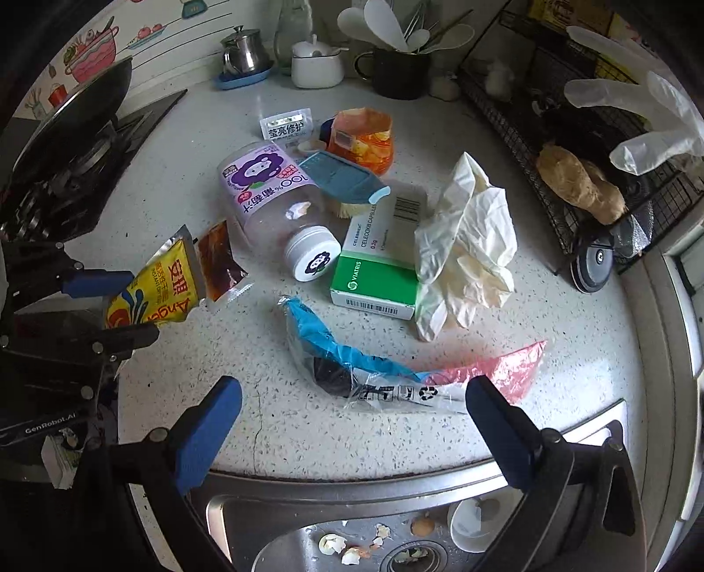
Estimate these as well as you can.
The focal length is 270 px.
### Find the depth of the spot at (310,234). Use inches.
6.6in

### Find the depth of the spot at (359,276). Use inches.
7.1in

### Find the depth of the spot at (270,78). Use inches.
15.2in

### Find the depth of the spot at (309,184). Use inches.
7.0in

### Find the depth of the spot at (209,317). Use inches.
7.5in

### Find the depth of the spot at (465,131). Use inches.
12.4in

